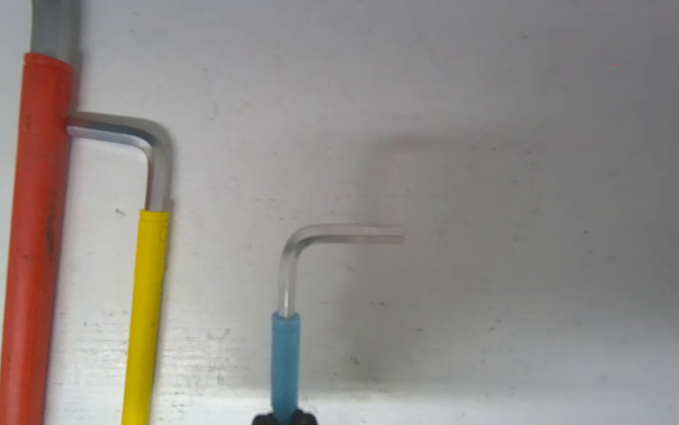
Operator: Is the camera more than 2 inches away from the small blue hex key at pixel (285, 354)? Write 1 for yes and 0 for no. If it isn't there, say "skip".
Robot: 1
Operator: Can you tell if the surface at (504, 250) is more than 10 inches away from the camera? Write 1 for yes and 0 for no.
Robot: 0
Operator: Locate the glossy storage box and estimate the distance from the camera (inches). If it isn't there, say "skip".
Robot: skip
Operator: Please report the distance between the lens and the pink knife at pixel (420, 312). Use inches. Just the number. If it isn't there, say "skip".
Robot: skip
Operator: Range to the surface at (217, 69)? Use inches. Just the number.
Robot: 5
